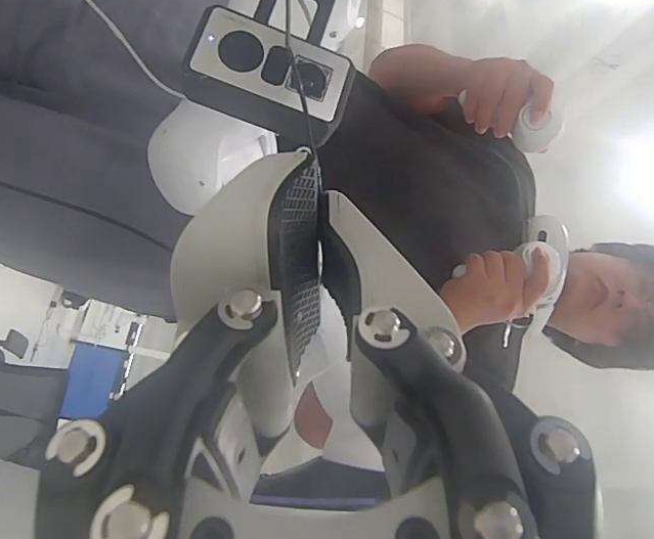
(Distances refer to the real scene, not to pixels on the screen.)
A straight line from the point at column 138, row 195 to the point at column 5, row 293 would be three hundred twenty-two centimetres long.
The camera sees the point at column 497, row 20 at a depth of four hundred seventy-nine centimetres.
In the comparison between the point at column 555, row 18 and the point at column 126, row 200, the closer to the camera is the point at column 126, row 200.
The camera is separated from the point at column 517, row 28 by four hundred fifty-one centimetres.
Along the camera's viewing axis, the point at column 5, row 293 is three hundred seventeen centimetres out.
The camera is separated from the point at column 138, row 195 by fifty-seven centimetres.
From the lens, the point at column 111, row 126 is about fifty-seven centimetres away.
